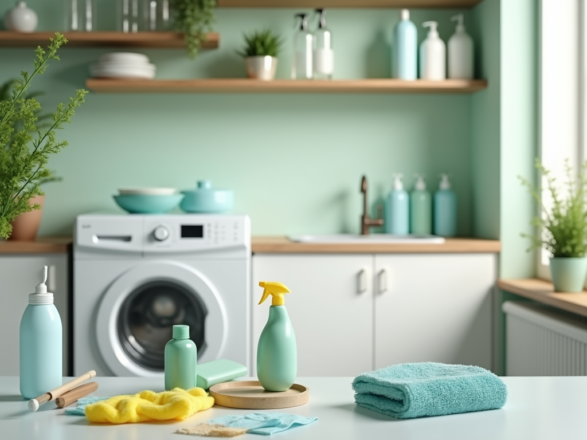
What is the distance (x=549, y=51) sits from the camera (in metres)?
3.12

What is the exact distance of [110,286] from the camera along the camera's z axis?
9.48ft

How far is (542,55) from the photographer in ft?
10.3

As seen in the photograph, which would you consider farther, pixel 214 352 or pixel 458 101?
pixel 458 101

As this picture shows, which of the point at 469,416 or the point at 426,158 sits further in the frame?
the point at 426,158

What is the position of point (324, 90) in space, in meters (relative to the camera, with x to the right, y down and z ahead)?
(0.15, -0.63, 3.41)

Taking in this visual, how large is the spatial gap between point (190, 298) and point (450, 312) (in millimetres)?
1128

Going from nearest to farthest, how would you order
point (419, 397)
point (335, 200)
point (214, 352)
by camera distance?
point (419, 397)
point (214, 352)
point (335, 200)

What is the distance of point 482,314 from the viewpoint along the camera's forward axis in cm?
308

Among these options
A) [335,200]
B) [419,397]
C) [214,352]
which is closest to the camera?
[419,397]

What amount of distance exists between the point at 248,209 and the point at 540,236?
1407mm

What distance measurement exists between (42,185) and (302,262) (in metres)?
1.45

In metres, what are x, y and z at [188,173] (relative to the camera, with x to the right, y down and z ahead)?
(-0.53, -0.24, 3.54)

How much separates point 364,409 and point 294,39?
2.54m

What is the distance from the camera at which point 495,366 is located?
3121mm

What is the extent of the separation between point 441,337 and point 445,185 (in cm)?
82

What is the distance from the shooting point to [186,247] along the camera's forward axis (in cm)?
290

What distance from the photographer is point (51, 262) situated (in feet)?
9.64

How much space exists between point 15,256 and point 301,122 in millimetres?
1502

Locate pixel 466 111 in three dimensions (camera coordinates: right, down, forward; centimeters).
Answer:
(89, -56, 361)

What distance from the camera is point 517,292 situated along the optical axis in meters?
2.86

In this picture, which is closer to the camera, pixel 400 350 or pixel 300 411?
pixel 300 411

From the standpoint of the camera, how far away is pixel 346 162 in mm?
3582
